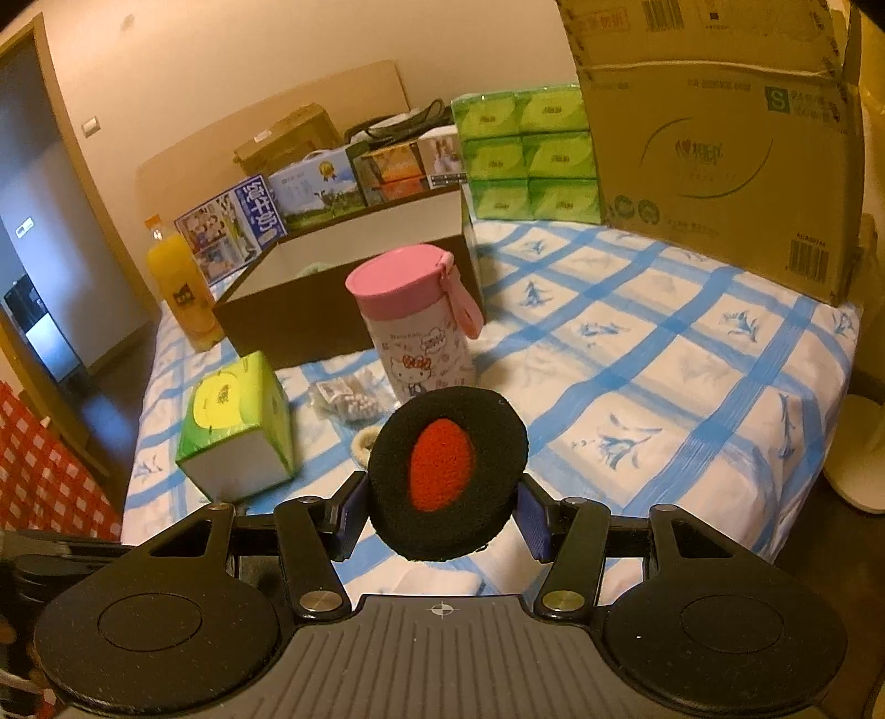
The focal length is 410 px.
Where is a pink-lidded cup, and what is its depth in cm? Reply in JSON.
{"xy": [419, 313], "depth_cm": 33.8}
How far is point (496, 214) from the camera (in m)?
0.744
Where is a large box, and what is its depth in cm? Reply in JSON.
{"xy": [277, 310], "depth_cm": 47.7}
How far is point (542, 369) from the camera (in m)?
0.400
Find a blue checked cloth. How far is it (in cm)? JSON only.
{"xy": [659, 373], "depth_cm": 35.0}
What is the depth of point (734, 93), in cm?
28.4
